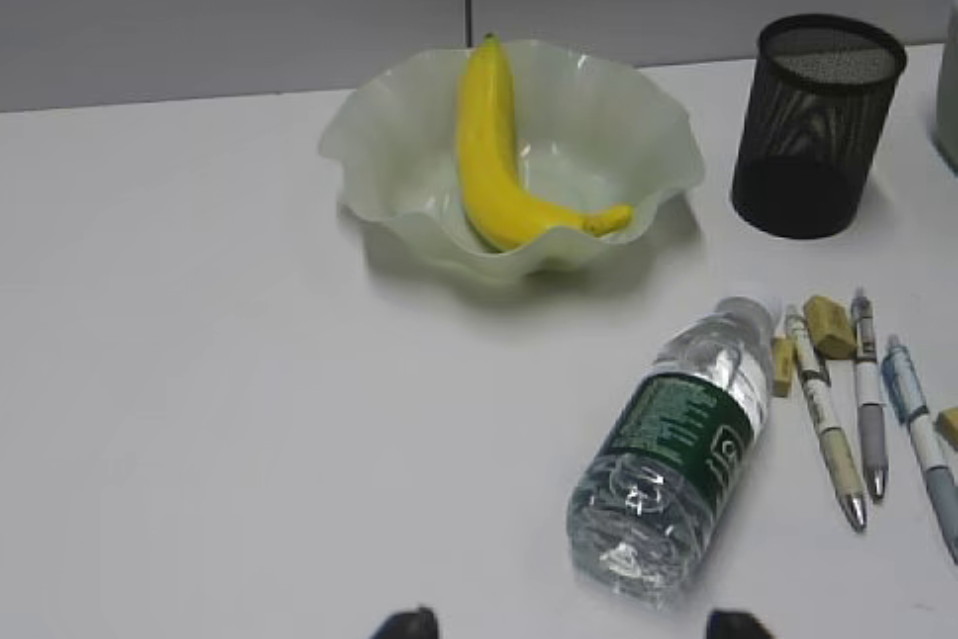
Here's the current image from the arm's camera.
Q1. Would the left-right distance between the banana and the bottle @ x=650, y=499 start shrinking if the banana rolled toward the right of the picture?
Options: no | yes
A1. yes

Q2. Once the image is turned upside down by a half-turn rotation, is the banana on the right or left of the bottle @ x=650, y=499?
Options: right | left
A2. right

